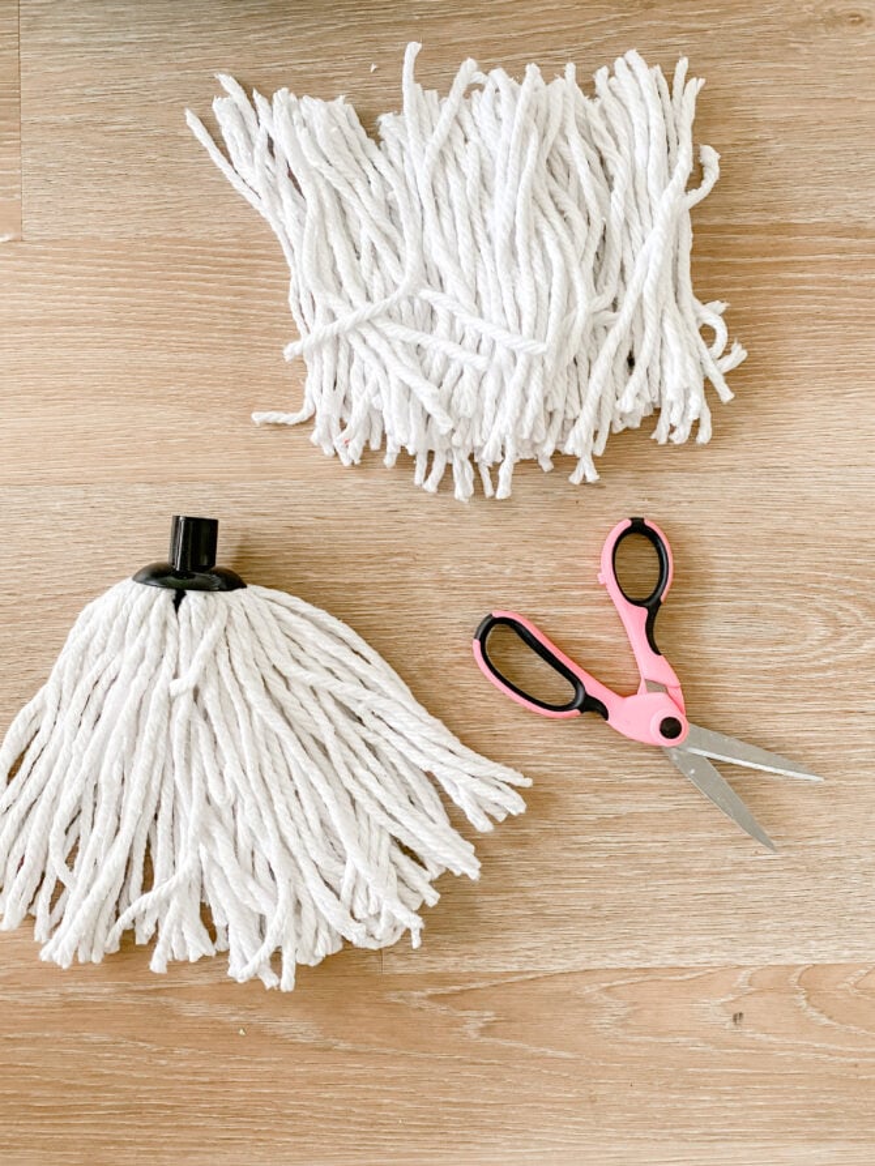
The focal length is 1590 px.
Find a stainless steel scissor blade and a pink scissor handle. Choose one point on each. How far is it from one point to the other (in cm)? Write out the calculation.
Stainless steel scissor blade: at (742, 754), depth ≈ 92.1 cm
Pink scissor handle: at (588, 690), depth ≈ 91.0 cm
Gap in the image plane ≈ 9.8 cm
Depth gap = 92.1 − 91.0 = 1.1 cm
Total distance = √(gap in the image plane² + depth gap²) = √(9.8² + 1.1²) = 9.9 cm
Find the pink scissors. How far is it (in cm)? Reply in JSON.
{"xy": [653, 688], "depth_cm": 91.8}
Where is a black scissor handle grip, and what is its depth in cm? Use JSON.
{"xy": [546, 656], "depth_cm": 91.1}
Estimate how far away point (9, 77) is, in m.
0.933
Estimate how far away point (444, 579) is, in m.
0.932
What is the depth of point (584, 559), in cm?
93.6
